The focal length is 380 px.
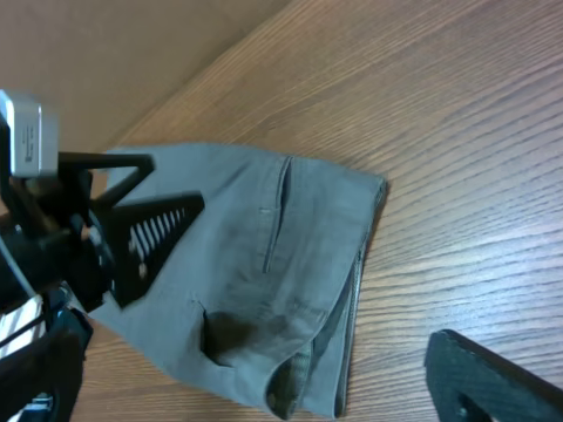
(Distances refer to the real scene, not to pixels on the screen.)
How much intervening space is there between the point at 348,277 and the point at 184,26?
414mm

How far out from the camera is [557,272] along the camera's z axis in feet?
0.931

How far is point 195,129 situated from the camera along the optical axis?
567mm

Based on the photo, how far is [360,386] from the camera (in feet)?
1.128

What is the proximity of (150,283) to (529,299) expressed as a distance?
270 millimetres

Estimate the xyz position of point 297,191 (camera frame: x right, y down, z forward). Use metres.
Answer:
(0.016, -0.021, 0.411)

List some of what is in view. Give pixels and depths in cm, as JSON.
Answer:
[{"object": "shorts", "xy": [269, 258], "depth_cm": 41.9}]

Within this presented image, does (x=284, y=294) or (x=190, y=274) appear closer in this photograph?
(x=284, y=294)

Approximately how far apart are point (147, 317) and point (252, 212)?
23.0 cm

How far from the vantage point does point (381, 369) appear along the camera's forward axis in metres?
0.337

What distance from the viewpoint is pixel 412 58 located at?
15.22 inches

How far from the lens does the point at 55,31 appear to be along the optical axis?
486 mm

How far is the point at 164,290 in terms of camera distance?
0.512 meters

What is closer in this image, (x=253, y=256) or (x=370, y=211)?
(x=370, y=211)

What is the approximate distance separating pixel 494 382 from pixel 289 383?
32.2cm

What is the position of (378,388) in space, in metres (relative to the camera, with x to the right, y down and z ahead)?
(0.083, 0.154, 0.335)

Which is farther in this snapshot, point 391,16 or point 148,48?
point 148,48

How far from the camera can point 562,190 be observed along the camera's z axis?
0.293 m
